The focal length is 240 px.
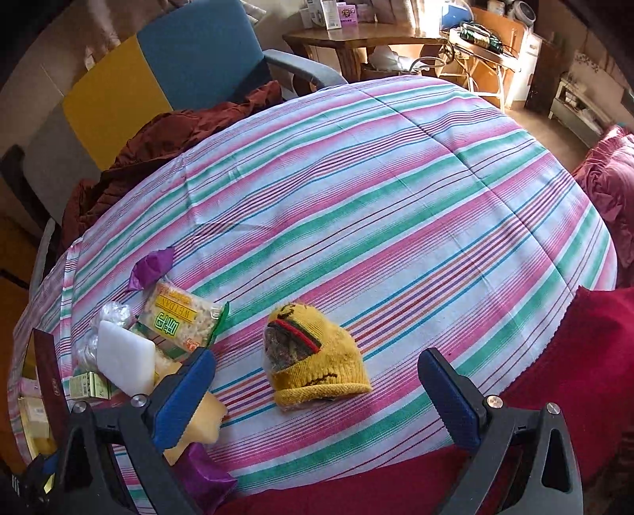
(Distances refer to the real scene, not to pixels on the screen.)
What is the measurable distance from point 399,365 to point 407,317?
38 millimetres

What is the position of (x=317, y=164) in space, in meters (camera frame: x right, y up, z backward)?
(0.003, 0.132, -0.265)

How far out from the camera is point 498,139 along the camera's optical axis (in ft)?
0.81

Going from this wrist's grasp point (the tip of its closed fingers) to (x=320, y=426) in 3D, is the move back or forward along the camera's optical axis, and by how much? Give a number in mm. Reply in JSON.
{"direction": "forward", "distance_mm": 27}

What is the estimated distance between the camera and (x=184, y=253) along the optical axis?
0.25 metres

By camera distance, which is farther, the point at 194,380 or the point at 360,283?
the point at 360,283

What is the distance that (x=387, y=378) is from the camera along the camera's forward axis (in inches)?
6.41

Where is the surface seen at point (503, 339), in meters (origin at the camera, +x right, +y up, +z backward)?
(0.156, -0.051, -0.154)

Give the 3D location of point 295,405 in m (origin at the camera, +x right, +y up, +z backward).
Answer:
(-0.015, -0.096, -0.166)

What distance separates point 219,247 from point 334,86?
1.455 ft

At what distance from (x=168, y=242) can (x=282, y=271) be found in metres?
0.17

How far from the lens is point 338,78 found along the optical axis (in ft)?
1.38

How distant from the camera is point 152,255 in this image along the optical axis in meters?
0.21

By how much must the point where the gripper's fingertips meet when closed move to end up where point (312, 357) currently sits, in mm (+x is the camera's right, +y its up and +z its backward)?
(-3, -11, -10)

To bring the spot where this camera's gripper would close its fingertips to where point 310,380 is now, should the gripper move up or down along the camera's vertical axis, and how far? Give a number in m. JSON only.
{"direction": "down", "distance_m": 0.025}

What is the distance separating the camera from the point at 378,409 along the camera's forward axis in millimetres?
154

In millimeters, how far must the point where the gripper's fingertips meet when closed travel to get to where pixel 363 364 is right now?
61

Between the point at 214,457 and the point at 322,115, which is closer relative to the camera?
the point at 214,457

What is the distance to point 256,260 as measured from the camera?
227 mm

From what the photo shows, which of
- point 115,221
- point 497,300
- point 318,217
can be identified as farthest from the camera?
point 115,221

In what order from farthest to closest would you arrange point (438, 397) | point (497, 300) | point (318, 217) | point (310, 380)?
point (318, 217) → point (497, 300) → point (310, 380) → point (438, 397)

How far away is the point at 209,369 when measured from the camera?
10.3cm

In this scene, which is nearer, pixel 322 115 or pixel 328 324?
pixel 328 324

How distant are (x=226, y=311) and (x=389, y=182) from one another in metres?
0.21

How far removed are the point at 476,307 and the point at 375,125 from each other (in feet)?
0.87

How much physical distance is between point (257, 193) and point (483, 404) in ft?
0.91

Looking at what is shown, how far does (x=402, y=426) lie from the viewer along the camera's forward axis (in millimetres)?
145
